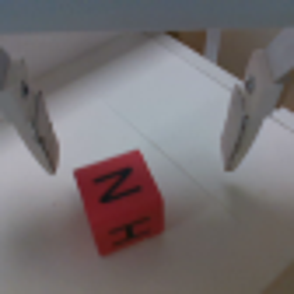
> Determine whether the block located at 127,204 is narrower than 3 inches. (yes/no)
Yes.
